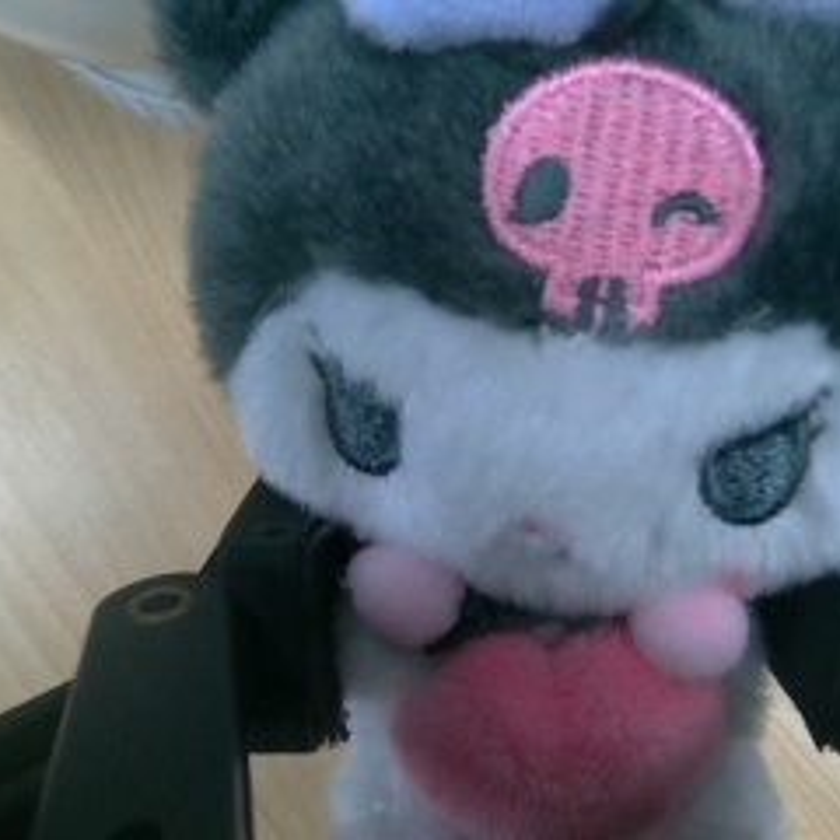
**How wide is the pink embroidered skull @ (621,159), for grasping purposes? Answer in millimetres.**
It measures about 19 mm.

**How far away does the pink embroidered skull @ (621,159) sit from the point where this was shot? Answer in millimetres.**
It's 58 mm away.

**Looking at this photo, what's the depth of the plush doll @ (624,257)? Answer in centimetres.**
About 6 cm.

